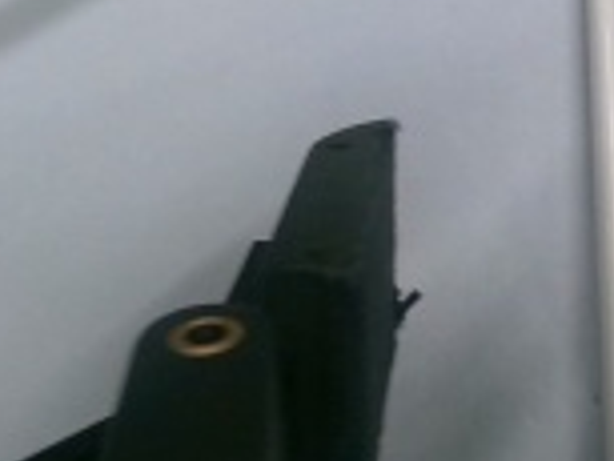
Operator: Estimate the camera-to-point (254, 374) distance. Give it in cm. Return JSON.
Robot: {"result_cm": 6.7}
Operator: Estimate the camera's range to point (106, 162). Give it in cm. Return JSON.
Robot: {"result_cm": 15.0}
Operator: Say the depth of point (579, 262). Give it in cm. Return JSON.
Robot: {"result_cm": 13.6}
